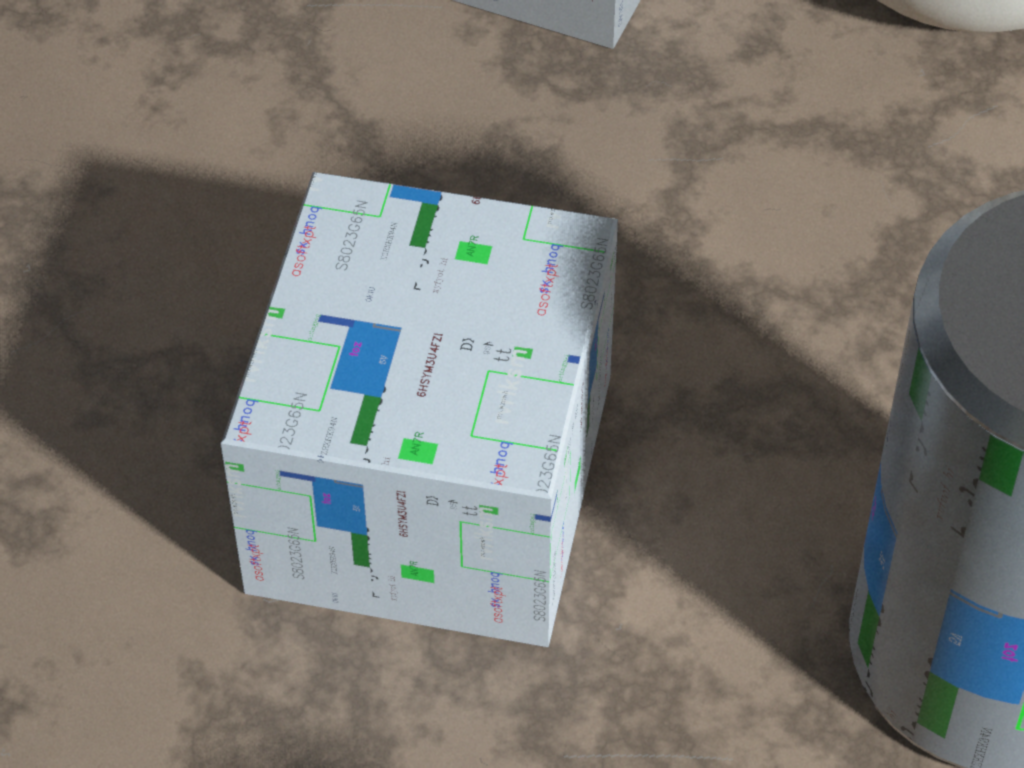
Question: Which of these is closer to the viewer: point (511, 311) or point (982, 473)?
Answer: Point (982, 473).

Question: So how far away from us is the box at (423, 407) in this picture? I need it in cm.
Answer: Roughly 52.8 centimeters.

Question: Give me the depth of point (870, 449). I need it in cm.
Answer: Roughly 59.5 centimeters.

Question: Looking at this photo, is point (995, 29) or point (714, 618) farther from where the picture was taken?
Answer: Point (995, 29).

